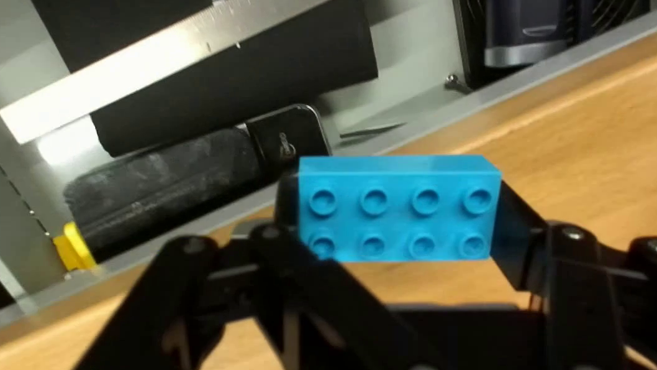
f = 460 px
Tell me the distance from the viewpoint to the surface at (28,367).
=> 0.25 metres
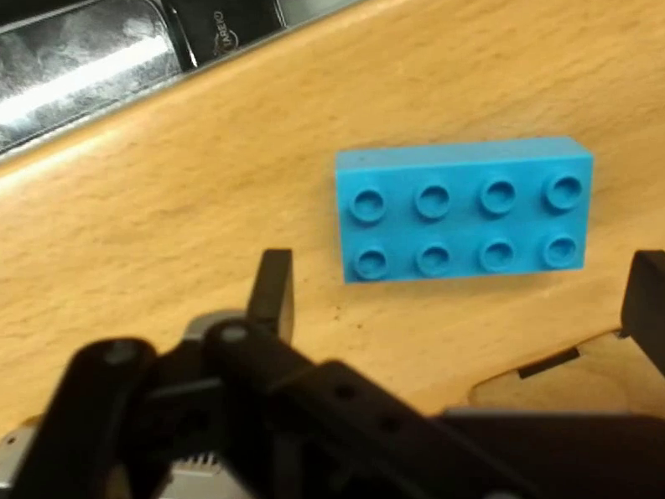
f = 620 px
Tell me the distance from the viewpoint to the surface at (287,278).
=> 0.14 metres
